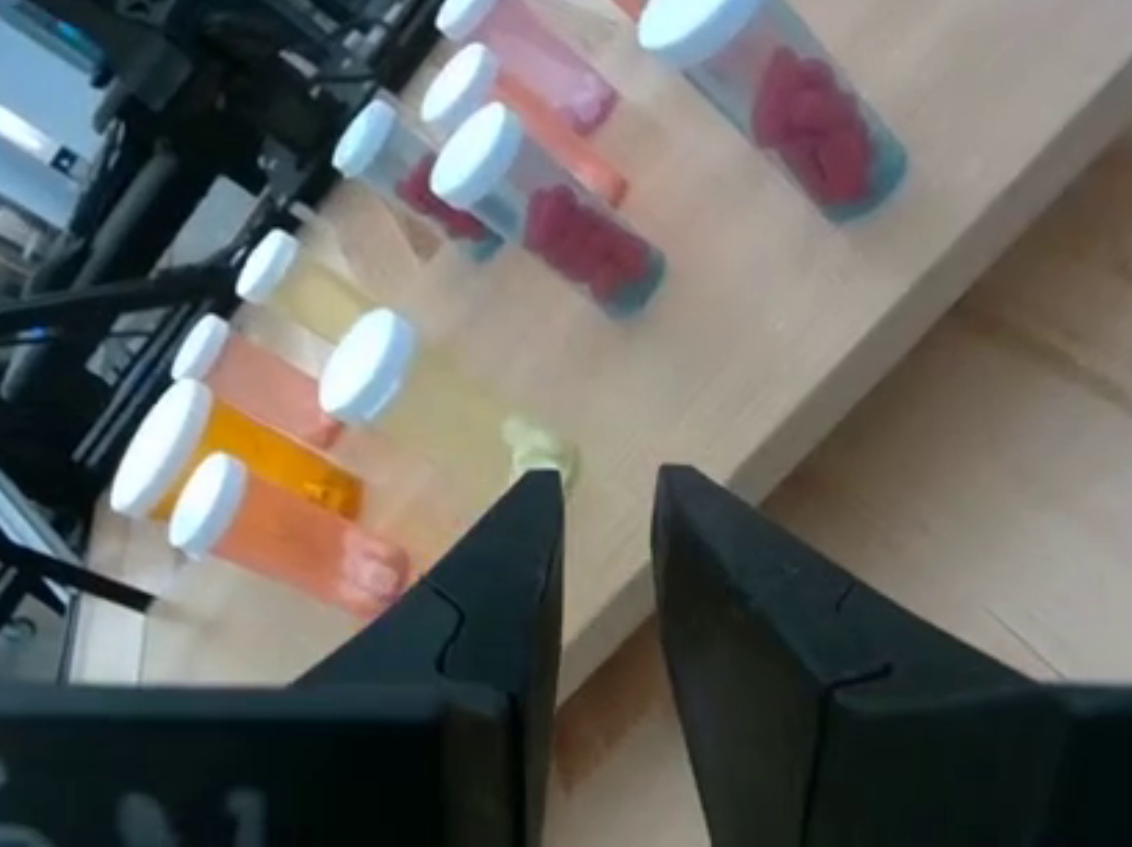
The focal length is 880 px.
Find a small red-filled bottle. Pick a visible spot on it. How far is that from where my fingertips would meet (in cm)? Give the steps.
Where the fingertips would meet: pixel (592, 502), depth ≈ 10.9 cm
Small red-filled bottle: pixel (244, 524), depth ≈ 23.7 cm
Forward = object depth - fingertip depth = 23.7 - 10.9 = 12.8 cm
Right of the fingertips ≈ -8.2 cm
Down from the fingertips ≈ 2.8 cm
Distance = √(forward² + right² + down²) = √(12.8² + (-8.2)² + 2.8²) = 15.5 cm
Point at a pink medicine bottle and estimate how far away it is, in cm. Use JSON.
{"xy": [485, 15], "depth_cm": 27.7}
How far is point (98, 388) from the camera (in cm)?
91.9
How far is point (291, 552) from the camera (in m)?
0.252
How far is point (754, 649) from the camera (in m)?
0.067
